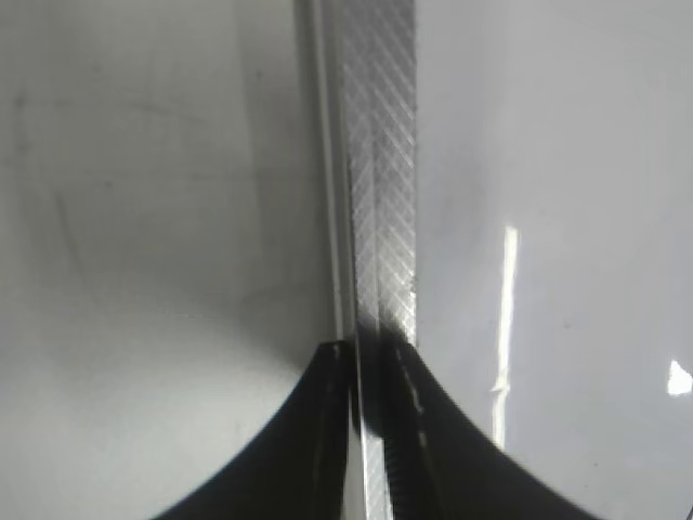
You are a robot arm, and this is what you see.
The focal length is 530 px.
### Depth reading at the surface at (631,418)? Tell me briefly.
15.8 cm from the camera.

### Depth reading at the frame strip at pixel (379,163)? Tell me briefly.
10.2 cm from the camera.

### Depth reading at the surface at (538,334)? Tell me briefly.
13.4 cm from the camera.

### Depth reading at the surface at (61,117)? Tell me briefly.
9.0 cm from the camera.

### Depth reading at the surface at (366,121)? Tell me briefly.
9.9 cm from the camera.

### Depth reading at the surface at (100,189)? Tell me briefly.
9.6 cm from the camera.

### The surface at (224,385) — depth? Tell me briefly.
I'd say 11.7 cm.

